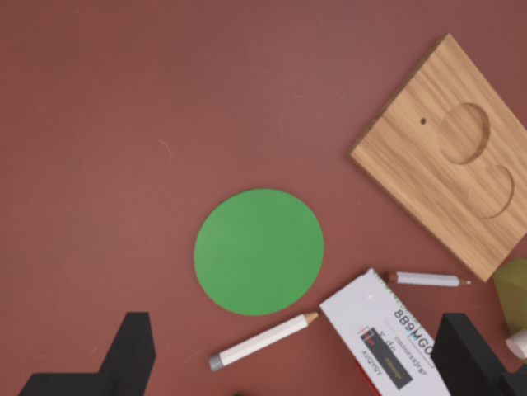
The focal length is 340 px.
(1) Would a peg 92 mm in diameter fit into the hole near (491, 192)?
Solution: no
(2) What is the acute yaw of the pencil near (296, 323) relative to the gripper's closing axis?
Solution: 21 deg
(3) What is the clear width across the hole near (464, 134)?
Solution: 49 mm
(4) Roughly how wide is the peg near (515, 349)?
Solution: 18 mm
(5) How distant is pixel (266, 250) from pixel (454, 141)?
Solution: 180 mm
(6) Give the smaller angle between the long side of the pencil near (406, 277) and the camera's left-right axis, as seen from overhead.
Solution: 9 deg
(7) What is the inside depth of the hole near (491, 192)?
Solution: 3 mm
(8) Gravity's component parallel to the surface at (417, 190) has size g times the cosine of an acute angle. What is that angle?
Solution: 90 deg
